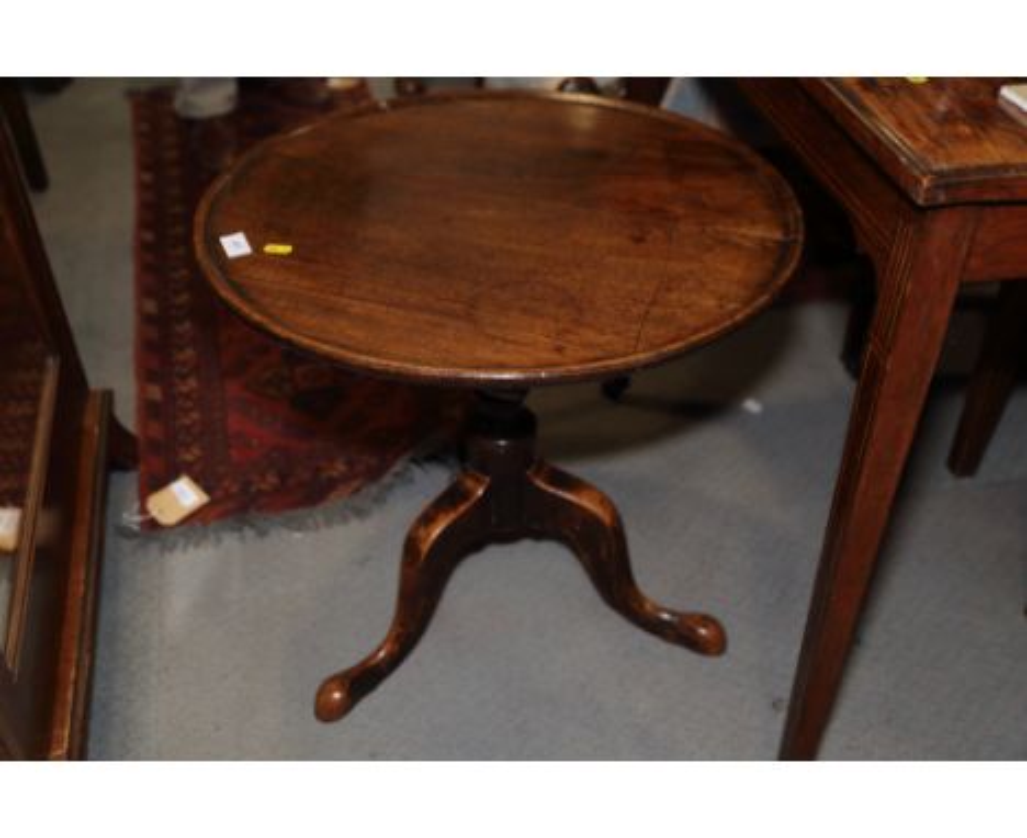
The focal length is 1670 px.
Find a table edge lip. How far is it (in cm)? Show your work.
Pixel: (479, 371)
Opposite edges: (202, 270), (799, 248)
Apparent size = √((799 - 202)² + (270 - 248)²) = 597 px
Real size ≈ 65.9 cm
Distance = focal length · real size / apparent size = 1670 · 65.9 / 597 = 184.3 cm
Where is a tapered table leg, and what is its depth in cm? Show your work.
Pixel: (874, 450)
Opposite edges: (795, 757), (944, 209)
Apparent size = √((944 - 795)² + (757 - 209)²) = 568 px
Real size ≈ 60.6 cm
Distance = focal length · real size / apparent size = 1670 · 60.6 / 568 = 178.2 cm
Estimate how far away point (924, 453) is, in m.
2.679
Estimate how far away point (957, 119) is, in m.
1.699
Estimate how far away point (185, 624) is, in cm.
237.9
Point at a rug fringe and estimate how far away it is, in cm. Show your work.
Pixel: (290, 516)
Opposite edges: (123, 538), (457, 472)
Apparent size = √((457 - 123)² + (538 - 472)²) = 340 px
Real size ≈ 51.6 cm
Distance = focal length · real size / apparent size = 1670 · 51.6 / 340 = 253.4 cm
